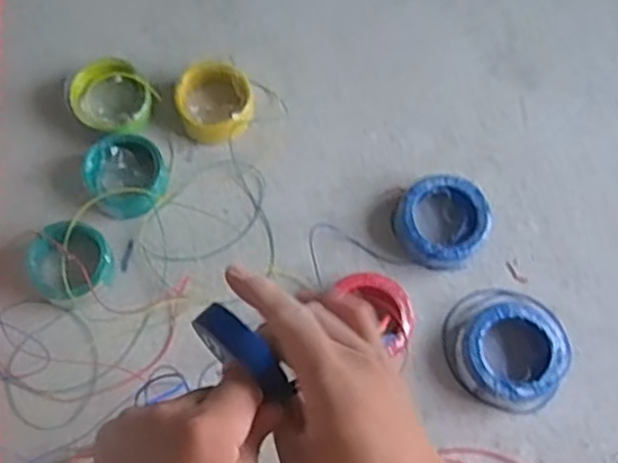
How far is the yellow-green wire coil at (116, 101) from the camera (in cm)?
165.7
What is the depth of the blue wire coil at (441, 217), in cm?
158.4
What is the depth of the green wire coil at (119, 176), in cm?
160.0
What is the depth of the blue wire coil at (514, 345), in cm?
154.3
